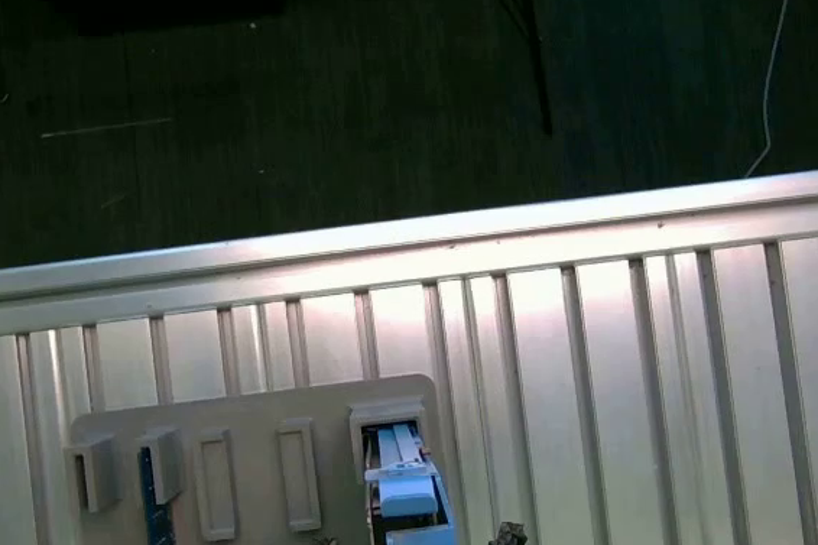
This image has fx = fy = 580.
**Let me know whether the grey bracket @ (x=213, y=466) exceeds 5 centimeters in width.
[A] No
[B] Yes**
[A] No

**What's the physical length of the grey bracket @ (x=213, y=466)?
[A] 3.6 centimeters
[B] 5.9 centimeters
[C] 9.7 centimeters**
[B] 5.9 centimeters

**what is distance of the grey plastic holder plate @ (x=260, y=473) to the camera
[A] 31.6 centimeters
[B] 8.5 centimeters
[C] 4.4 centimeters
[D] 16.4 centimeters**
[A] 31.6 centimeters

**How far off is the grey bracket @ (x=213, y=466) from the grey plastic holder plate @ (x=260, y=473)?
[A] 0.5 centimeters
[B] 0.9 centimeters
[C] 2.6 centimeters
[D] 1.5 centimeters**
[C] 2.6 centimeters

